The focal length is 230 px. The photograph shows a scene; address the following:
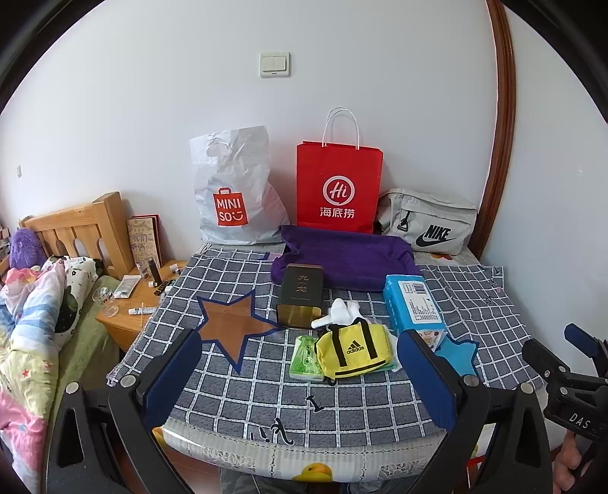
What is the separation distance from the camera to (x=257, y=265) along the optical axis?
0.574 metres

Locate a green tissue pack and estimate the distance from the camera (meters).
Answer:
(306, 357), 0.336 meters

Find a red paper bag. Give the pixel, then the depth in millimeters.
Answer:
[338, 190], 599 millimeters

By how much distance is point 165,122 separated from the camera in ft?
1.924

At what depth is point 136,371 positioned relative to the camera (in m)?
0.293

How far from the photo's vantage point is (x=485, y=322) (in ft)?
1.362

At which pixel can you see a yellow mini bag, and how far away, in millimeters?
[352, 352], 326 millimeters

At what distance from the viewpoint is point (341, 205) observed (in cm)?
62.3

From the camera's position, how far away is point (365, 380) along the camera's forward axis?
33.2 cm

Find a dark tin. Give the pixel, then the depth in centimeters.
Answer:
(302,295), 40.9 centimeters

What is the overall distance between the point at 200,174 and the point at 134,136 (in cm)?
43.8

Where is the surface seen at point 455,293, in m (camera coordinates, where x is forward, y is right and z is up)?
(0.506, 0.403, -0.075)

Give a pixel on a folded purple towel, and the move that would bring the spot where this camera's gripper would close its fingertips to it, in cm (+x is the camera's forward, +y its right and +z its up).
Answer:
(346, 257), offset (48.2, 12.2, 5.4)

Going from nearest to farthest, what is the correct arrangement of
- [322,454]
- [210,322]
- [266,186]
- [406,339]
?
[406,339] → [322,454] → [210,322] → [266,186]

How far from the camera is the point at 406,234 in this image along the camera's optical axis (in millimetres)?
638

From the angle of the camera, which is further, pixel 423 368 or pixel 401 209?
pixel 401 209

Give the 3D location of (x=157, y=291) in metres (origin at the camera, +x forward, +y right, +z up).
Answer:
(0.713, -0.506, -0.095)

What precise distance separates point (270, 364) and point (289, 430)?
11.6 centimetres

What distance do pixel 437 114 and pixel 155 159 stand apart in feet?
3.202

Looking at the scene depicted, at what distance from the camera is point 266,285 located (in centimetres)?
51.3

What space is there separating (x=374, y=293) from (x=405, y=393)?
242mm

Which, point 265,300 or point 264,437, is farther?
point 265,300

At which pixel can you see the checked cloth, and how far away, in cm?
(266, 399), 30.4 cm
